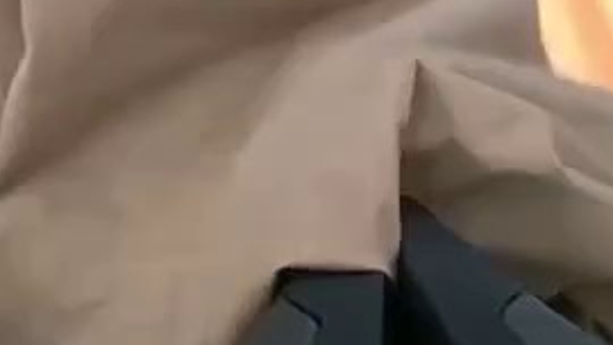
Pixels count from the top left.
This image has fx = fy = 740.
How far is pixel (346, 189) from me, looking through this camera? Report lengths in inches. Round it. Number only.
4
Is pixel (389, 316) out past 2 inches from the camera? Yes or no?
Yes.
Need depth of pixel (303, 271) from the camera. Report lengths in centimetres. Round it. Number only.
8
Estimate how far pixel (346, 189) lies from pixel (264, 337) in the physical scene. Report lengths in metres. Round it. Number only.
0.03
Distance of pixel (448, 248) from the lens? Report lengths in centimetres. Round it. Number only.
9
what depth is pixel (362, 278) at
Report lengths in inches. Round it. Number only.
3
